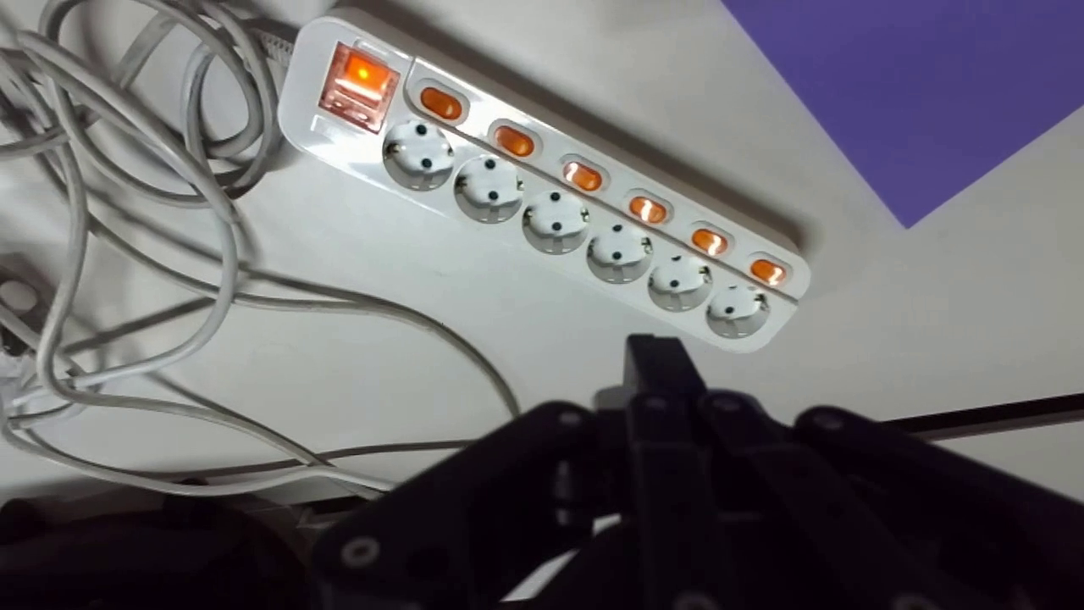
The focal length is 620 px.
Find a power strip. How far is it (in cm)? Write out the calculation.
Pixel: (393, 111)
Edge pixels: (289, 66), (782, 325)
Size in pixels = √((782 - 289)² + (325 - 66)²) = 557 px
Physical size ≈ 31.5 cm
Distance = focal length · physical size / size in pixels = 620 · 31.5 / 557 = 35.1 cm
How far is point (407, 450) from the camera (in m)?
0.509
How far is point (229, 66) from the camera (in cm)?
33.0
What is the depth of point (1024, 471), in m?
0.513
